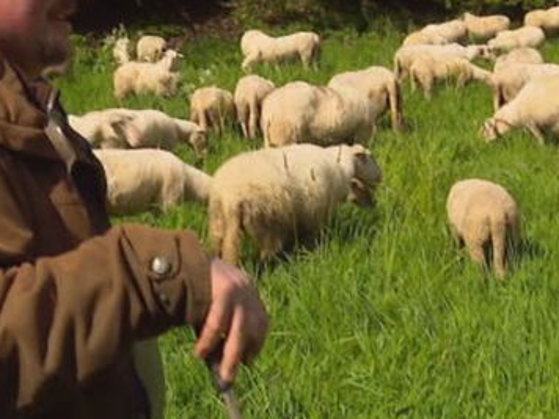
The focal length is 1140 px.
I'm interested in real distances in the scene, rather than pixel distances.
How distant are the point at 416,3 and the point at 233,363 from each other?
2412 centimetres

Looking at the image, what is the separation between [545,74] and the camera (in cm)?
1224

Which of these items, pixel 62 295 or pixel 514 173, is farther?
pixel 514 173

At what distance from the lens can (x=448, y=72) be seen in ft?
48.9

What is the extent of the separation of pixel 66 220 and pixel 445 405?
2.79 m

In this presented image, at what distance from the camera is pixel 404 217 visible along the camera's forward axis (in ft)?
25.7

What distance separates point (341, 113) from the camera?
36.4ft

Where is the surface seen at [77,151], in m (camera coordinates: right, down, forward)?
(-0.36, -0.10, 2.01)

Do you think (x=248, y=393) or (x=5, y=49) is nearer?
(x=5, y=49)

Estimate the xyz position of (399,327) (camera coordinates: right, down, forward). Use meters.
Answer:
(0.58, 0.57, 5.47)

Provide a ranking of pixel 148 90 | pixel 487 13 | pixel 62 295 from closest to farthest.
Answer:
pixel 62 295 → pixel 148 90 → pixel 487 13

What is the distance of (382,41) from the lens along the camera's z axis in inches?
823

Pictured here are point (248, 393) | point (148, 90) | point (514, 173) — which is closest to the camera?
point (248, 393)

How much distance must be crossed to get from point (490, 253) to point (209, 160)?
4384mm

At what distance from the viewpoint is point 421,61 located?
49.1ft

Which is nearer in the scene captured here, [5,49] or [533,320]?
[5,49]

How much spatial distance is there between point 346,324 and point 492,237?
1.54 metres

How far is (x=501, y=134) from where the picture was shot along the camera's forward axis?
11160 mm

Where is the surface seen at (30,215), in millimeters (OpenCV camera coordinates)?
(-391, 10, 1790)

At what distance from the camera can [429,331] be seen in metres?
5.35

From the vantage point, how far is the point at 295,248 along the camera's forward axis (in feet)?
23.9

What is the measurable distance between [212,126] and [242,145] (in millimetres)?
992

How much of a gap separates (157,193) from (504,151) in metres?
3.48
